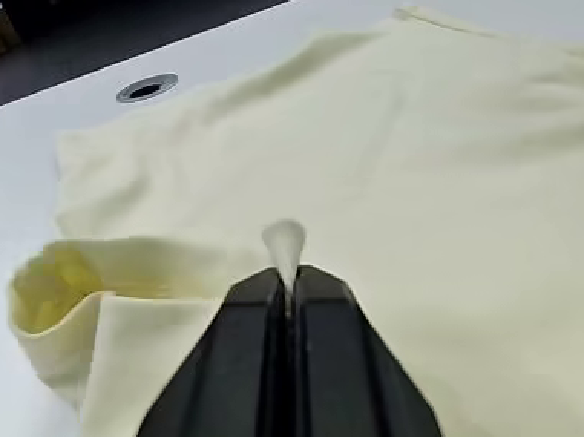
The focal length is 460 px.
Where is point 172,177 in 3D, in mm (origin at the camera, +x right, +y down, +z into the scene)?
(-77, -26, 311)

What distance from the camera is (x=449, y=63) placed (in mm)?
343

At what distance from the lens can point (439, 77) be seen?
13.01 inches

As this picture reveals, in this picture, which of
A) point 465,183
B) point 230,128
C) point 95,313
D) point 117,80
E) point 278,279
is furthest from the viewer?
point 117,80

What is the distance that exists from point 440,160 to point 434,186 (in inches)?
0.88

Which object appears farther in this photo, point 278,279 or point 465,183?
point 465,183

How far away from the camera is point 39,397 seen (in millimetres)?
199

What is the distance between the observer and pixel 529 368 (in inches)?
5.15

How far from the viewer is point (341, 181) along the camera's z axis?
25.0cm

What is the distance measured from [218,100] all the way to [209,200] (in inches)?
5.43

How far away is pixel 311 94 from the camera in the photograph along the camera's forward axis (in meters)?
0.362

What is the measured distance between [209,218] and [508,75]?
0.700 feet

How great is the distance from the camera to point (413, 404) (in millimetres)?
61

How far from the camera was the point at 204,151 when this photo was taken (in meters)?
0.328

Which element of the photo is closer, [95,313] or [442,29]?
[95,313]

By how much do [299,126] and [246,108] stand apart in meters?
0.059

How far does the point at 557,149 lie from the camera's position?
229mm

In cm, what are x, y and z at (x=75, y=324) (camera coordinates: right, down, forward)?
(-7.0, 3.5, 15.4)

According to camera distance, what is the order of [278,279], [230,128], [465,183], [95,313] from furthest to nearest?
[230,128] > [465,183] > [95,313] > [278,279]

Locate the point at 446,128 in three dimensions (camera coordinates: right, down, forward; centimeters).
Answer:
(9.3, -5.4, 28.0)

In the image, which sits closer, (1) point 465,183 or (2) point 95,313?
(2) point 95,313

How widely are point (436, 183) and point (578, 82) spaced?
11.9 cm

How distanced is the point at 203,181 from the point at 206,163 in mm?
29
